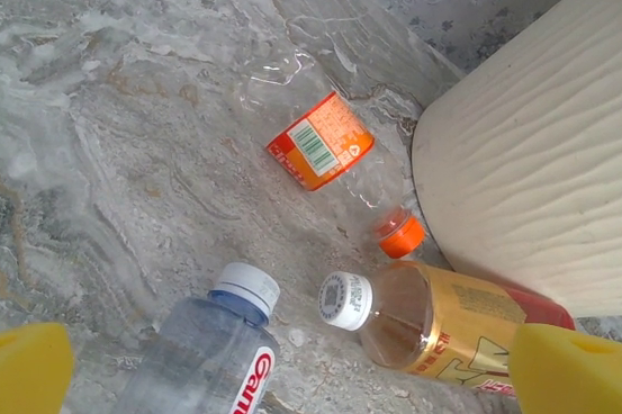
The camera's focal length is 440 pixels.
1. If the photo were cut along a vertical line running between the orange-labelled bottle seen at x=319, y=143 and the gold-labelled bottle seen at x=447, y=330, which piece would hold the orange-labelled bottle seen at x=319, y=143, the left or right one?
Left.
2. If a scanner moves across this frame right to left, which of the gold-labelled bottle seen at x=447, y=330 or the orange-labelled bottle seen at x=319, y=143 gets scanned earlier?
The gold-labelled bottle.
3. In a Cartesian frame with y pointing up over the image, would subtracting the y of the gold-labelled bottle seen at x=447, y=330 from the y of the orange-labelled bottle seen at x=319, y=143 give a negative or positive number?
Positive.
